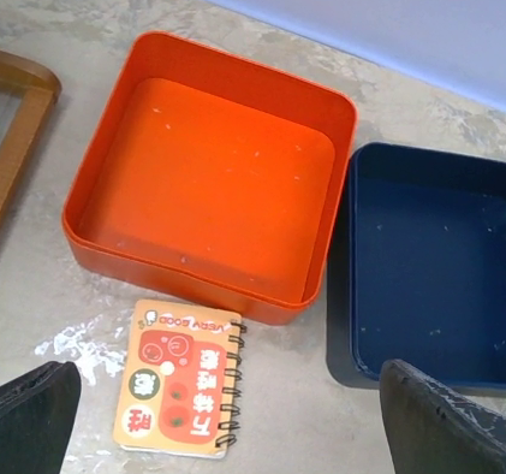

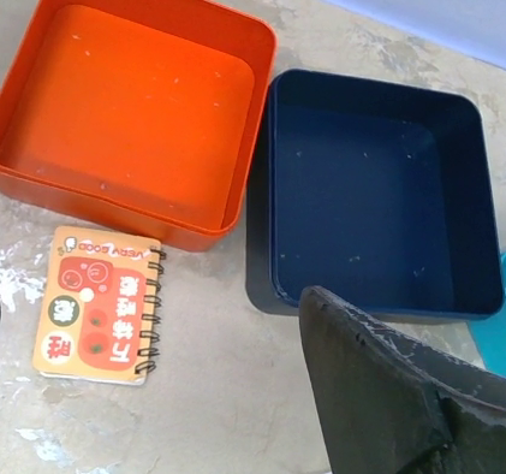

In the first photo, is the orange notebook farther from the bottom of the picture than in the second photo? No.
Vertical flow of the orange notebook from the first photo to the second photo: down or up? Up.
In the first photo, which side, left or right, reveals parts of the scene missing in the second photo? Left.
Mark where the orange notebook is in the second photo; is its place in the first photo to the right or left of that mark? Right.
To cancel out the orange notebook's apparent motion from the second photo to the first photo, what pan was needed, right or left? Right.
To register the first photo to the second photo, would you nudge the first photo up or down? Up.
